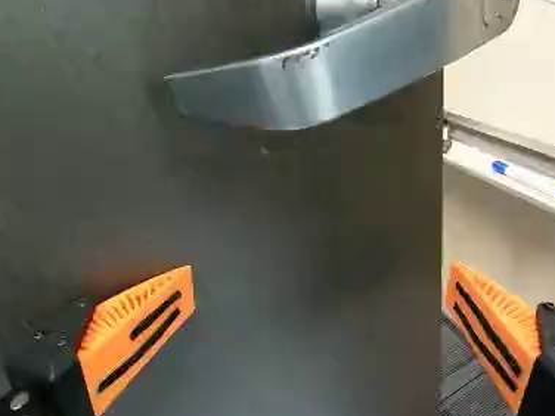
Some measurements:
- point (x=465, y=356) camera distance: 98.5 centimetres
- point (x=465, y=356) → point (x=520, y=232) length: 42.5 centimetres
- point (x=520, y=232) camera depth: 77.5 centimetres
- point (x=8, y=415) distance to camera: 10.8 centimetres
